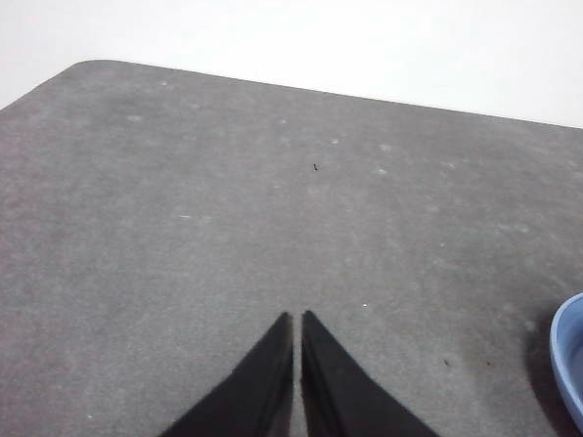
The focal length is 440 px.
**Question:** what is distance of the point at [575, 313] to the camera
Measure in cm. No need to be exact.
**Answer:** 30

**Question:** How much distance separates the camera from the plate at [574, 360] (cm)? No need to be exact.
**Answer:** 29

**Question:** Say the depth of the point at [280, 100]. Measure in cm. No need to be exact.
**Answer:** 65

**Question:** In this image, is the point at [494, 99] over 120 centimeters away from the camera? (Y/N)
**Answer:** N

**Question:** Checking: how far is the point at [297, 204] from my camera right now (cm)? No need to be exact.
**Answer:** 41

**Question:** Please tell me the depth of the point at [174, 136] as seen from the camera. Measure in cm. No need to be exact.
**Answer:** 49

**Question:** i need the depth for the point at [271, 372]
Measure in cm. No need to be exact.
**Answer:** 9

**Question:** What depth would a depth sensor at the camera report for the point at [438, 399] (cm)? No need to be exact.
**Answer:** 25

